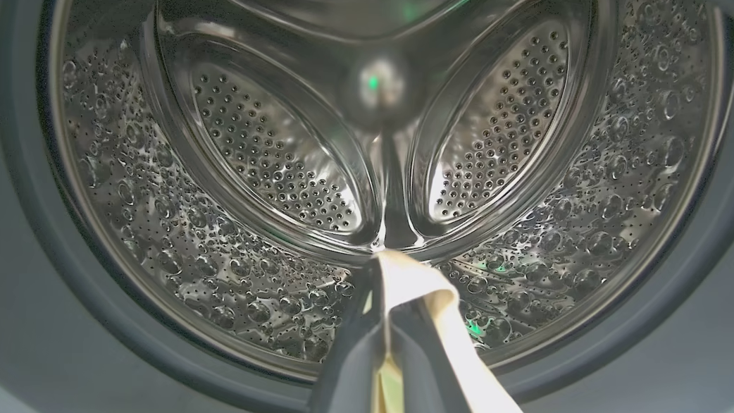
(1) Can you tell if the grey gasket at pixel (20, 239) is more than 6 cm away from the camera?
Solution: Yes.
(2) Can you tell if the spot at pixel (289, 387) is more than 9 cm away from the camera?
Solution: Yes.
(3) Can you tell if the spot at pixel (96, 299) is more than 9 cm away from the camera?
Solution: Yes.
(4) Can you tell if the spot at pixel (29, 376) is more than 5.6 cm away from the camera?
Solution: Yes.
